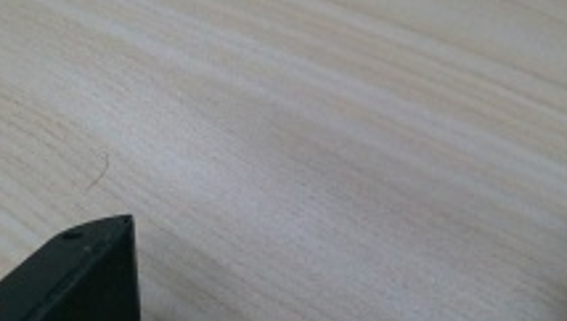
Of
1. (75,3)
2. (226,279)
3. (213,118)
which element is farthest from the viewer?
(75,3)

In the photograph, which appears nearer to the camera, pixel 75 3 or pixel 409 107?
pixel 409 107

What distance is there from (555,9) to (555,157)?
0.145 feet

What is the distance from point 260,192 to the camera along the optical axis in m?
0.116

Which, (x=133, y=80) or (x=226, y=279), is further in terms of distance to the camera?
(x=133, y=80)

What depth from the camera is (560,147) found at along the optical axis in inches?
4.67

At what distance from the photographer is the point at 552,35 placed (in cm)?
13.6

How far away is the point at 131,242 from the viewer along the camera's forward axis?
82mm

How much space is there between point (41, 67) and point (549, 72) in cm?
11.6

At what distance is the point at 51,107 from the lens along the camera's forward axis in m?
0.130

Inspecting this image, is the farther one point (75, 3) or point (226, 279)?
point (75, 3)

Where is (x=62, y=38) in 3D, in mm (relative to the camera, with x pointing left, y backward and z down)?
(52, -142, -29)

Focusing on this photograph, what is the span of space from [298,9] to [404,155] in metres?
0.048

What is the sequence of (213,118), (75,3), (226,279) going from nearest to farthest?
(226,279) < (213,118) < (75,3)

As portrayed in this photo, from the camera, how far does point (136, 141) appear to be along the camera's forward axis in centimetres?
12.4

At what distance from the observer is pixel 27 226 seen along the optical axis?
0.375ft

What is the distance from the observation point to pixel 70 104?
13.1cm

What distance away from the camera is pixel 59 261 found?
0.068m

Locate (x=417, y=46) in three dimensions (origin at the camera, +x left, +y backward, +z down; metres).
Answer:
(-0.032, -0.136, -0.027)

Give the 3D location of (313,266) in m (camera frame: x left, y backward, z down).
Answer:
(-0.006, -0.107, 0.020)

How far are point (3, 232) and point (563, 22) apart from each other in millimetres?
133

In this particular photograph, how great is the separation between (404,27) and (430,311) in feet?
0.230

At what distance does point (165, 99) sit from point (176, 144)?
1.3cm
